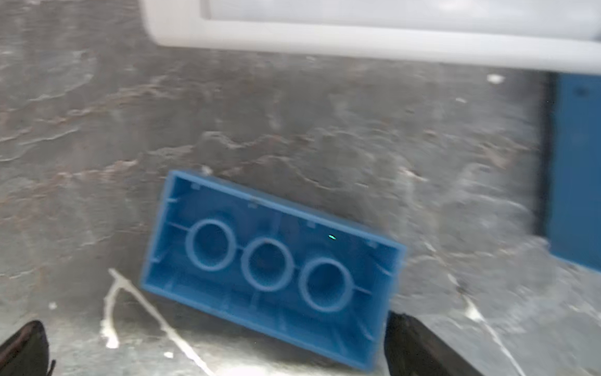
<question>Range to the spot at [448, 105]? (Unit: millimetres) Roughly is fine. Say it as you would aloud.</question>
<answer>one hundred twenty-two millimetres</answer>
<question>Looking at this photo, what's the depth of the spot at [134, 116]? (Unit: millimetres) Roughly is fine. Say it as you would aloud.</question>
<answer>one hundred ten millimetres</answer>
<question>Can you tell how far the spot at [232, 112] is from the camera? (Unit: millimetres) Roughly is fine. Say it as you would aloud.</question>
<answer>one hundred fourteen millimetres</answer>
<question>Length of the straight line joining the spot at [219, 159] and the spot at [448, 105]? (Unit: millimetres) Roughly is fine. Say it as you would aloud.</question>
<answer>seventy-four millimetres</answer>
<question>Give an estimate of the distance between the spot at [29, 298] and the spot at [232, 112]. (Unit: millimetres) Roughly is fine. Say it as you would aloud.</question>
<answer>ninety-five millimetres</answer>
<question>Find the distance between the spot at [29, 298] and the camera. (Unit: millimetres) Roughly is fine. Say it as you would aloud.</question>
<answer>one hundred eleven millimetres</answer>
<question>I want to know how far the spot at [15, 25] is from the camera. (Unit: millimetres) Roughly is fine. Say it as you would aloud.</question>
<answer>one hundred two millimetres</answer>
